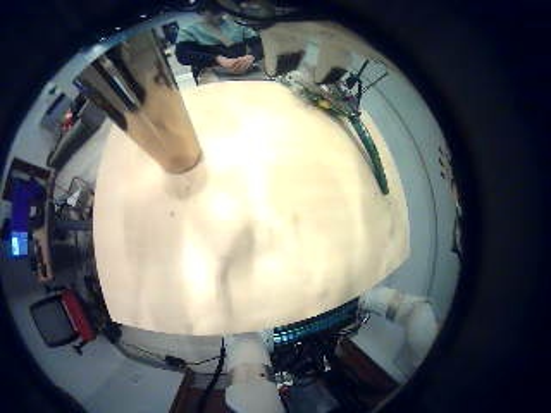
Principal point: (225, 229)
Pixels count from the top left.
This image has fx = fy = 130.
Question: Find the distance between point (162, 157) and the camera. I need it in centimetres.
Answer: 19.6 cm

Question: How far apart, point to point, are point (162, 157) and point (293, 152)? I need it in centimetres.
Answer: 29.4 cm

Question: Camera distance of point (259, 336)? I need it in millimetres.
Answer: 258 mm

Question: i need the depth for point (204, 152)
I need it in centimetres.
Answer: 27.5 cm

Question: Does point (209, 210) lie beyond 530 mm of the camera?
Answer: No

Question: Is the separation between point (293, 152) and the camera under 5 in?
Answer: No

